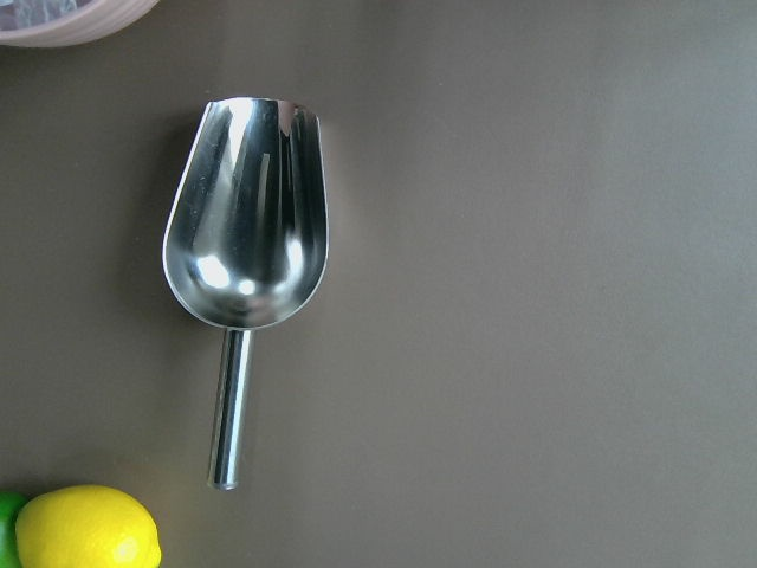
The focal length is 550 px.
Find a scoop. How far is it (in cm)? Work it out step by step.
Pixel: (245, 243)
Opposite edges: (165, 270), (300, 308)
Size in pixels = sqrt((300 - 165)**2 + (308 - 270)**2) = 140 px
Actual size ~ 8.3 cm
Depth = focal length * actual size / size in pixels = 550 * 8.3 / 140 = 32.6 cm
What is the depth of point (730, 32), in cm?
35.1
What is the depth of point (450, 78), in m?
0.355
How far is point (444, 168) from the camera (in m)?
0.360
